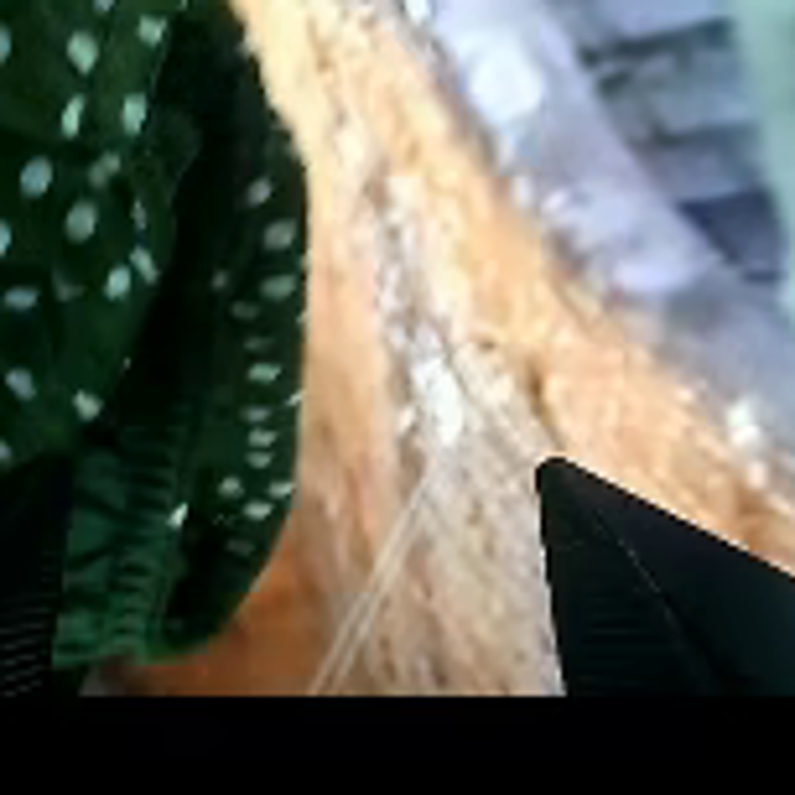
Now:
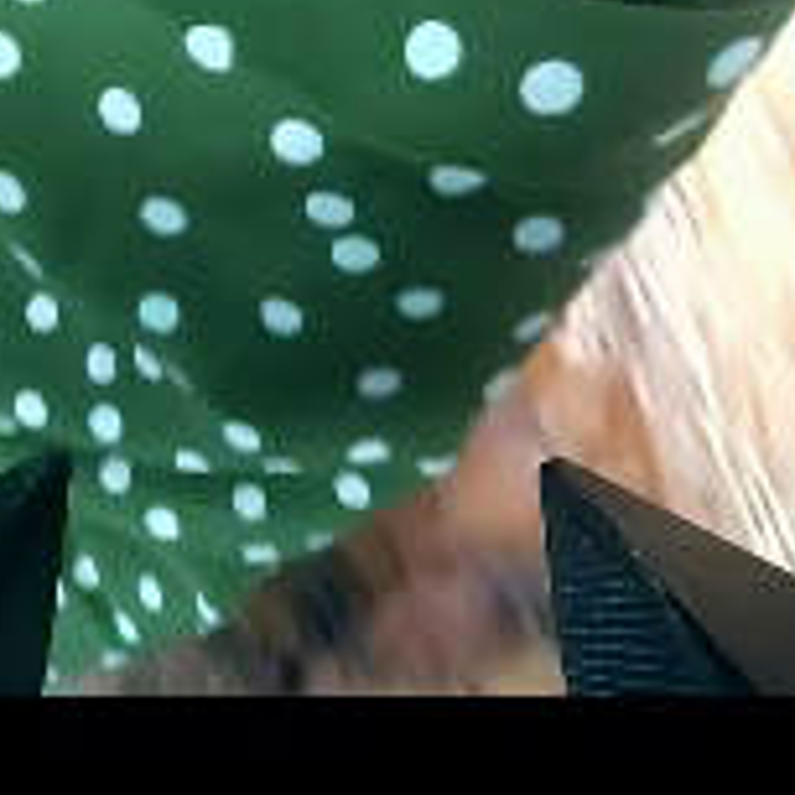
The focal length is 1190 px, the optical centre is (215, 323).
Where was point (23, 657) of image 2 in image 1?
on the gripper
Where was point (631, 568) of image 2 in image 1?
on the gripper
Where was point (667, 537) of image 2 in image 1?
on the gripper
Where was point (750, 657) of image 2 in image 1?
on the gripper
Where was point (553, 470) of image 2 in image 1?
on the gripper
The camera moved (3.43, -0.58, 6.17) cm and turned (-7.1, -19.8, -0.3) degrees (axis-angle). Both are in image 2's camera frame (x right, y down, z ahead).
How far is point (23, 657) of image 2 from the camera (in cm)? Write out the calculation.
Same point in image 1: it moves with the camera, so can't triangulate
Depth by eye ~ 14.9 cm
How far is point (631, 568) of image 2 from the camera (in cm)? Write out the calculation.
Same point in image 1: it moves with the camera, so can't triangulate
Depth by eye ~ 13.3 cm
